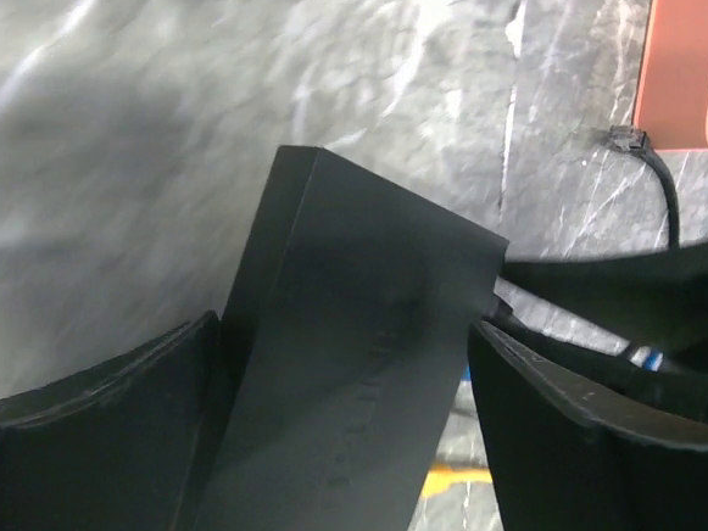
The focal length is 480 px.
**Question:** Check whether the distance from the camera to the spot at [240, 365] is below 9 cm. Answer in JSON.
**Answer:** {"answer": false}

**Question:** How much further from the lens than the spot at [94, 362] is the spot at [650, 116]? Measure in centimeters. Answer in JSON.
**Answer:** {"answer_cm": 13.7}

**Question:** Which of these two is further from the camera: the spot at [702, 9], the spot at [230, 51]? Answer in JSON.
**Answer:** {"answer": "spot at [702, 9]"}

